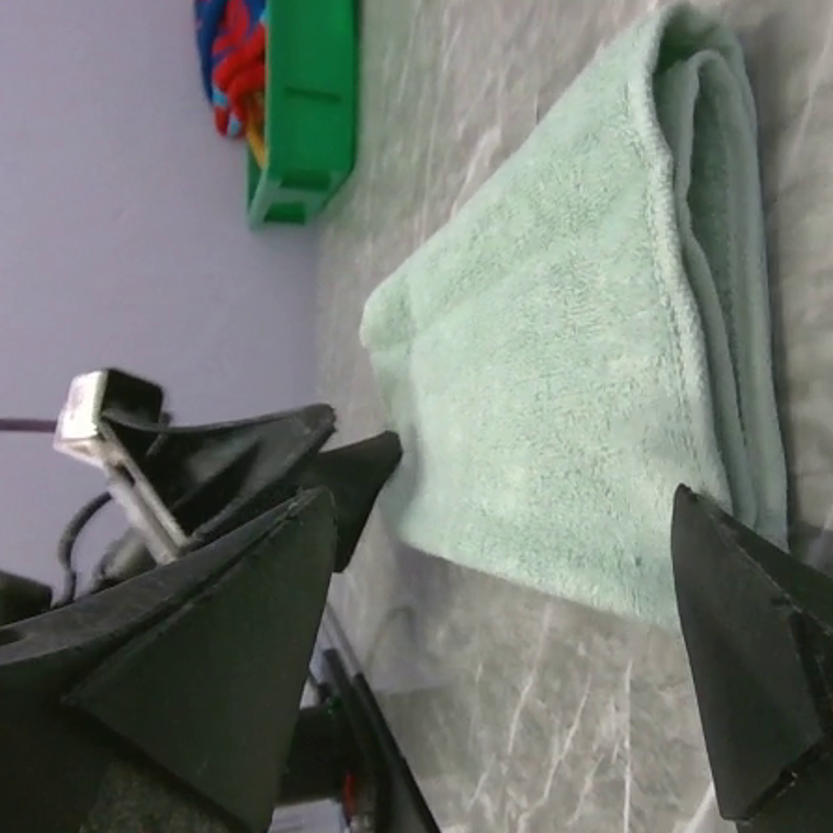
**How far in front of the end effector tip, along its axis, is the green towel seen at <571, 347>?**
52 mm

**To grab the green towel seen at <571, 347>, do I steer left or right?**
right

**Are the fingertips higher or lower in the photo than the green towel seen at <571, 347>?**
lower

